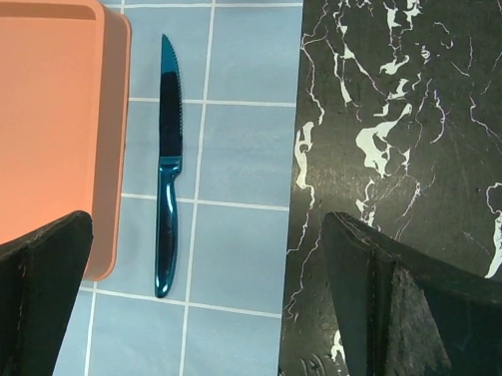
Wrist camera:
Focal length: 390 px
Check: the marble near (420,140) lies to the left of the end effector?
No.

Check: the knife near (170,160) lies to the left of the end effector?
Yes.

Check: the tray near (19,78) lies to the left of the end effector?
Yes.

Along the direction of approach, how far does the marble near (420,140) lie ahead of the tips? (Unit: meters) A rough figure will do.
0.12 meters.

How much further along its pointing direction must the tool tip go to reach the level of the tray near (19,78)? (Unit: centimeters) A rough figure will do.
20 centimeters.

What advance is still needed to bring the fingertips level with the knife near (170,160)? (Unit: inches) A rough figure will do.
5 inches.

